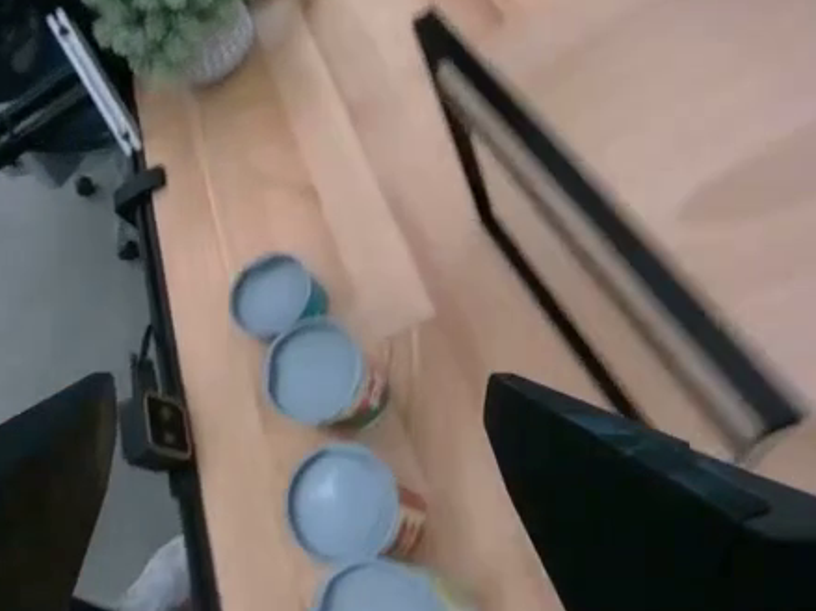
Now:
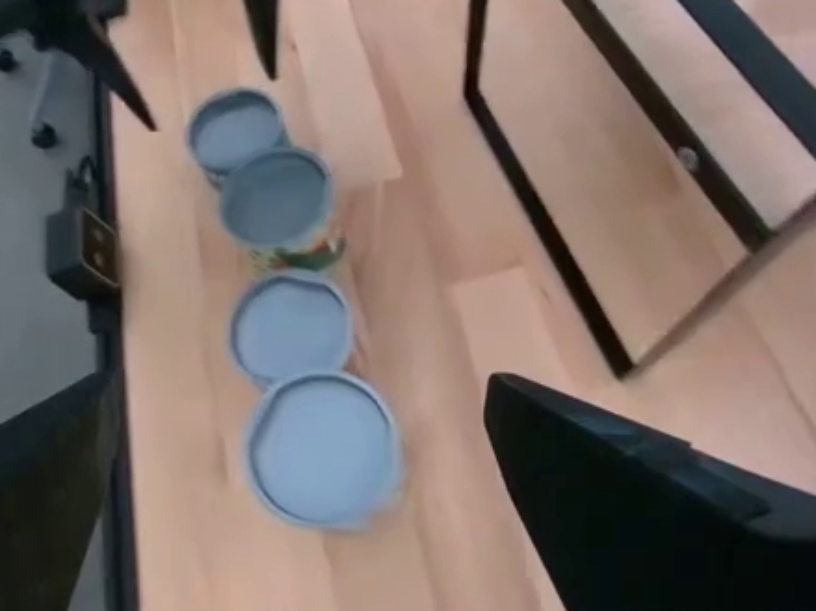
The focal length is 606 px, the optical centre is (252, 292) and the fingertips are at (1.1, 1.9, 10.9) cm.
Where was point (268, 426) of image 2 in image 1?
out of view
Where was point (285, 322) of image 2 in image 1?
[334, 496]
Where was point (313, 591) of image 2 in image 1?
out of view
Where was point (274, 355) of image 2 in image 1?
[329, 532]
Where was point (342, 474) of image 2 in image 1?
out of view
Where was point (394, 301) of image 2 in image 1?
[444, 446]
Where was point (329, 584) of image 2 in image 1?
out of view
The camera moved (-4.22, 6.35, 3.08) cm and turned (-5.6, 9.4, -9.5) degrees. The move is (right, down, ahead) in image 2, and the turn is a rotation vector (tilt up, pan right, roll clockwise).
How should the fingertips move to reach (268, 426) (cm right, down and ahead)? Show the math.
Same point in image 1: out of view, so can't triangulate
Depth by eye ≈ 25.7 cm
Right of the camera = (x - centre x) × depth / focal length = (268 - 252) × 25.7 / 606 = 0.7 cm
Down from the camera = (y - centre y) × depth / focal length = (426 - 292) × 25.7 / 606 = 5.7 cm
From the fingertips = (right, down, depth) - fingertips = (0.7, 5.7, 25.7) - (1.1, 1.9, 10.9) = (-0.4, 3.8, 14.8) cm
Between the fingers? no
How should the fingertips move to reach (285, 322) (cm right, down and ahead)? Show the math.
Same point in image 1: (334, 496)
Lens distortion: small
Corrected for the turn = (334, 496) rotated by (5.6, -9.4, 9.5) degrees = (205, 434)
Disparity in y = 434 - 322 = 112 px
Pixels from centre = 434 - 292 = 142 px
Depth = (focal length × move down - pixels from centre × move ahead) / disparity = (606 × 6.35 - 142 × 3.08) / 112 = (3848.1 - 437.36) / 112 = 3410.74 / 112 = 30.5 cm
Right of the camera = (x - centre x) × depth / focal length = (285 - 252) × 30.5 / 606 = 1.7 cm
Down from the camera = (y - centre y) × depth / focal length = (322 - 292) × 30.5 / 606 = 1.5 cm
From the fingertips = (right, down, depth) - fingertips = (1.7, 1.5, 30.5) - (1.1, 1.9, 10.9) = (0.6, -0.4, 19.6) cm
Between the fingers? no
